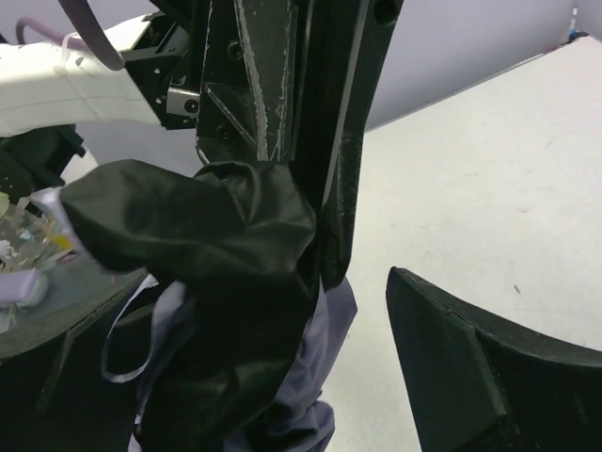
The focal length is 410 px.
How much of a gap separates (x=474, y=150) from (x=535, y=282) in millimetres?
252

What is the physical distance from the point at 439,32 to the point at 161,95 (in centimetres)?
63.6

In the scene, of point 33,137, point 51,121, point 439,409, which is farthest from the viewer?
point 33,137

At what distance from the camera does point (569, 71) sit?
0.714 meters

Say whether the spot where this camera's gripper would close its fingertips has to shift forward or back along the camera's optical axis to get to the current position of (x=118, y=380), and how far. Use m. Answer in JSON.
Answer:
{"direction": "back", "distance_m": 0.044}

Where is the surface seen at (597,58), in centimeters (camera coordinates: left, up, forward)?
(-50.6, 28.5, 71.0)

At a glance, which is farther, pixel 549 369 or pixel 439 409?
pixel 439 409

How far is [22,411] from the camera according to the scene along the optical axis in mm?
66

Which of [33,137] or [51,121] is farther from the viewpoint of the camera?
[33,137]

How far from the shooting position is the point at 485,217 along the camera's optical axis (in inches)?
23.84

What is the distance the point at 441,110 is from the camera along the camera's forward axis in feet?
2.509

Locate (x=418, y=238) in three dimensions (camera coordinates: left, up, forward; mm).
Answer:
(-175, -19, 622)

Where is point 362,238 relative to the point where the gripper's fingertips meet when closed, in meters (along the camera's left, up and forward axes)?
(-0.107, -0.002, 0.507)

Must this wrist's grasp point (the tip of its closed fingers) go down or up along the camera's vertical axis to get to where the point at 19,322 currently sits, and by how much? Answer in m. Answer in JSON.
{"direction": "down", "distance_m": 0.181}

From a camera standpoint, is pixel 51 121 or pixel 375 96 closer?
pixel 51 121

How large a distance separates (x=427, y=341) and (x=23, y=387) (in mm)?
93

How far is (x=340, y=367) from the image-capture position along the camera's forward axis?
545 millimetres

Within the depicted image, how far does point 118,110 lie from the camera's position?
0.956ft

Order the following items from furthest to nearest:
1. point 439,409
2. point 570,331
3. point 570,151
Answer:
point 570,151
point 570,331
point 439,409

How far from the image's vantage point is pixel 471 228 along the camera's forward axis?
0.602 metres

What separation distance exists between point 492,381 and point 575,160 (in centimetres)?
65.8

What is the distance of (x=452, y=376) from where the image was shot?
9.6 cm

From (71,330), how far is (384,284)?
1.786 ft

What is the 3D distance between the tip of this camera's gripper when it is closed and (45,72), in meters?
0.257

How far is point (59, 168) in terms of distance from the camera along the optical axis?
0.407m

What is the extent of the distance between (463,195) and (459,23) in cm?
32.6

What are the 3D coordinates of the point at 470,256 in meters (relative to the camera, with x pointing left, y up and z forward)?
(-0.236, -0.043, 0.578)
